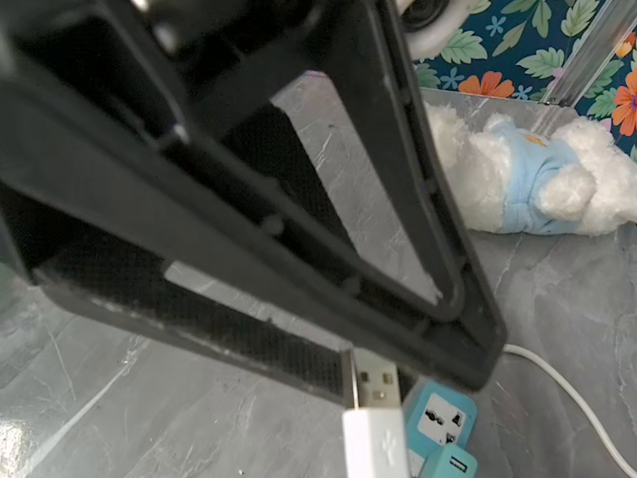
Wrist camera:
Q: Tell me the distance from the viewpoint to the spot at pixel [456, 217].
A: 9.2 cm
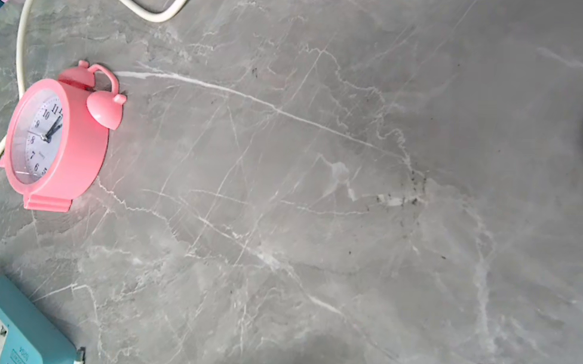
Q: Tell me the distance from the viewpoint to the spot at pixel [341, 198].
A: 25.6 cm
